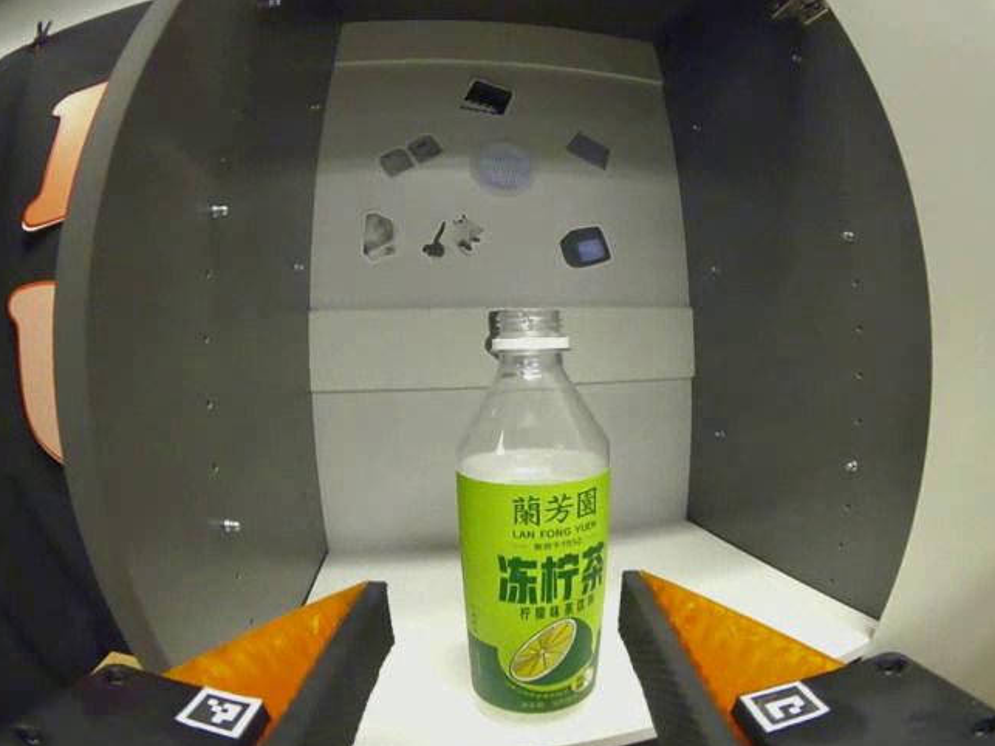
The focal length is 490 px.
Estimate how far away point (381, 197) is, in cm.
40.5
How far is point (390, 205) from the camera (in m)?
0.406
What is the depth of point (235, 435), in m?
0.226
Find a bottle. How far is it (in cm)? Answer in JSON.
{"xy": [536, 443], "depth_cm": 17.7}
